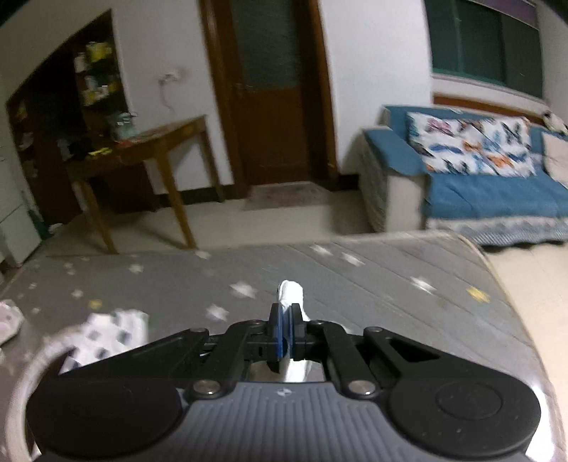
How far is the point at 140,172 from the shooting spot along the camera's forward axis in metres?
2.128

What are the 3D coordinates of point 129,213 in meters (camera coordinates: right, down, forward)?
(-1.638, -0.349, 2.428)

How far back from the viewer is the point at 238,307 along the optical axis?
32.5cm

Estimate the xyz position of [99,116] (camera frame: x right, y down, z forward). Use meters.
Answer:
(-1.887, -1.331, 1.949)

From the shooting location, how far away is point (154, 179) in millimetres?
2172

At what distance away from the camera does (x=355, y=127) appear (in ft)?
5.778

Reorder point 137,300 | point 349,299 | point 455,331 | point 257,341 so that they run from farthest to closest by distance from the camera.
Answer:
point 137,300 → point 349,299 → point 455,331 → point 257,341

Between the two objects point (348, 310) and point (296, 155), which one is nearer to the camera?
point (348, 310)

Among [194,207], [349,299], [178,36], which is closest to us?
[349,299]

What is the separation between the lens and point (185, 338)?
86 millimetres

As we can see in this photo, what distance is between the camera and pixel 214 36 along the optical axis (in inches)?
56.42

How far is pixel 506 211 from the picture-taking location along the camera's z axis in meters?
1.037

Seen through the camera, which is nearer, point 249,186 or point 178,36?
point 178,36

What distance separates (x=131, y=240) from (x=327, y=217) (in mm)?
1592

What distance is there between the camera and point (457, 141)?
139.2 centimetres

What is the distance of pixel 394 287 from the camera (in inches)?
12.27

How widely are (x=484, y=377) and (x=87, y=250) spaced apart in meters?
2.700

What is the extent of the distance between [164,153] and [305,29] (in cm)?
145.7

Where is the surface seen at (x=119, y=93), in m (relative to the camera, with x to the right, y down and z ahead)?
(-1.497, -1.393, 1.753)

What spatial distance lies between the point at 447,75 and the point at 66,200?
466.7 cm

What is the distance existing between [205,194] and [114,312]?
202.0 cm

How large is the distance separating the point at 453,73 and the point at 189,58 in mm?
2473
